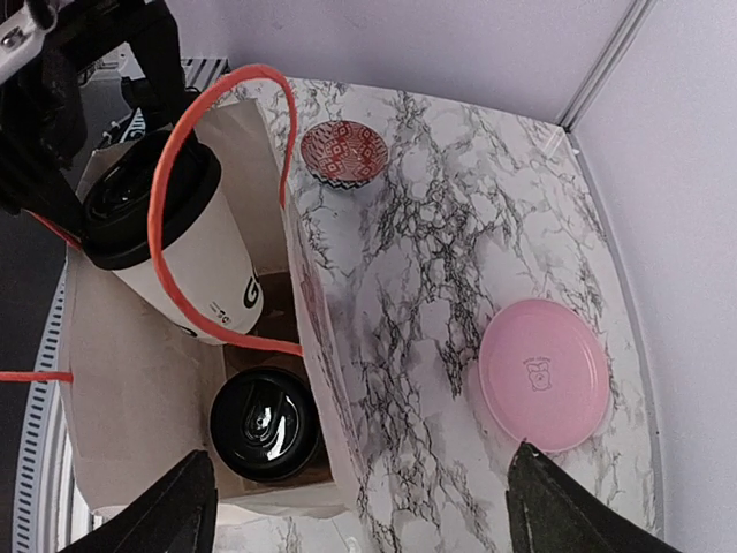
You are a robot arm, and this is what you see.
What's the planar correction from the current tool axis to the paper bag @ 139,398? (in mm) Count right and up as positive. (-139, -77)
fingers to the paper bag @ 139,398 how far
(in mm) 187
